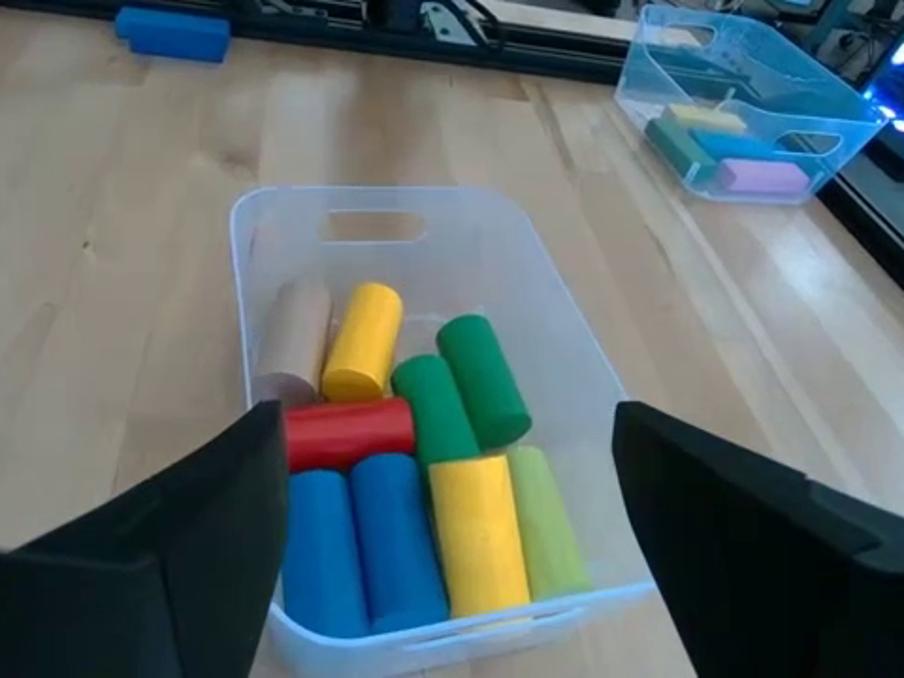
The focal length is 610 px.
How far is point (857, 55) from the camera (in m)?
3.014
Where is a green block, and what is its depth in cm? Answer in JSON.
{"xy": [684, 153], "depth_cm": 50.0}
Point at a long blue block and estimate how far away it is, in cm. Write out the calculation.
Location: (403, 581)
Edge pixels: (361, 546), (430, 536)
Size in pixels = √((430 − 361)² + (546 − 536)²) = 70 px
Actual size ≈ 2.6 cm
Distance from the camera = focal length × actual size ÷ size in pixels = 610 × 2.6 ÷ 70 = 22.7 cm
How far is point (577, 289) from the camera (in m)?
0.392
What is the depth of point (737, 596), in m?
0.073
